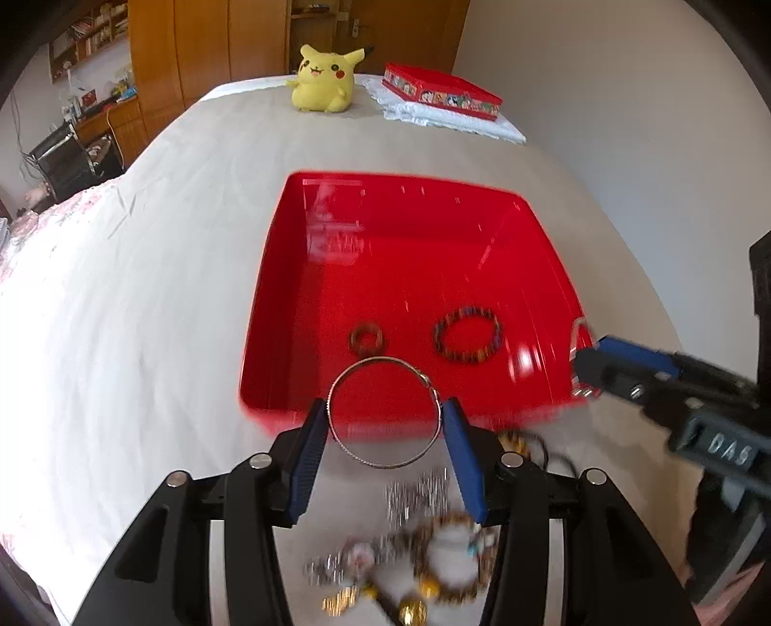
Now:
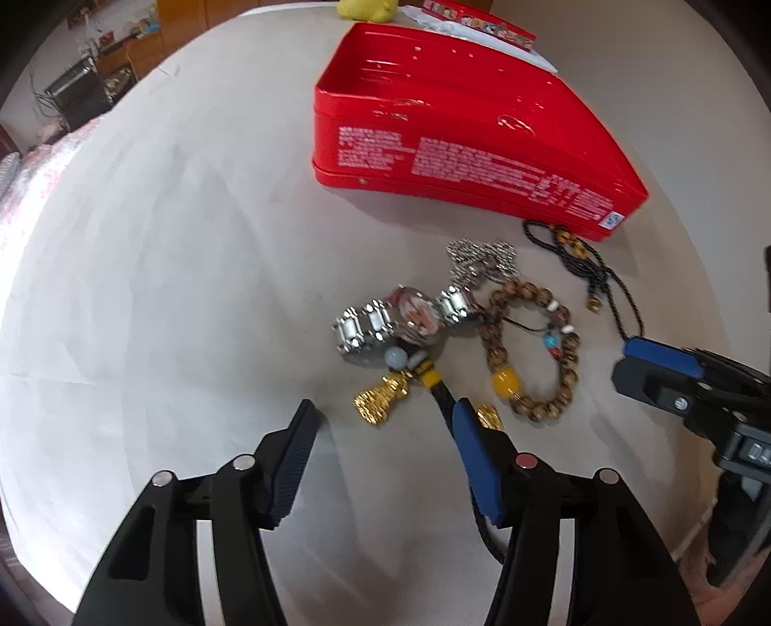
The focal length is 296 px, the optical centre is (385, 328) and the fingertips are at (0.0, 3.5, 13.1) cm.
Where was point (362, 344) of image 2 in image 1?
[321, 572]
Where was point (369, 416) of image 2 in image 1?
[330, 613]
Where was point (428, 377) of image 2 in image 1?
[370, 591]
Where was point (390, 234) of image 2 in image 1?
[336, 486]
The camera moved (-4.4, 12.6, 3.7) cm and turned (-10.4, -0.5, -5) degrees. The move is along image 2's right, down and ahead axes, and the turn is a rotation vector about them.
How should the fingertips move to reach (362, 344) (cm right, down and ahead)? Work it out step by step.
In image 1: (321, 572)
Lens distortion: too large to triangulate
Depth by eye ~ 12.7 cm
Right of the camera = (x - centre x) * depth / focal length = (362 - 385) * 12.7 / 296 = -1.0 cm
Down from the camera = (y - centre y) * depth / focal length = (344 - 328) * 12.7 / 296 = 0.7 cm
From the fingertips = (right, down, depth) - fingertips = (-1.0, 0.7, 12.7) - (0.0, 3.5, 13.1) = (-1.0, -2.8, -0.4) cm
If I closed now, would that point be between the fingertips? no
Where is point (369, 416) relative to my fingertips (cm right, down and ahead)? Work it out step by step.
In image 1: (330, 613)
Lens distortion: too large to triangulate
Depth by eye ~ 12.5 cm
Right of the camera ~ -0.7 cm
Down from the camera ~ 3.9 cm
From the fingertips = (right, down, depth) - fingertips = (-0.7, 3.9, 12.5) - (0.0, 3.5, 13.1) = (-0.7, 0.4, -0.6) cm
If I closed now, would that point be between the fingertips? yes
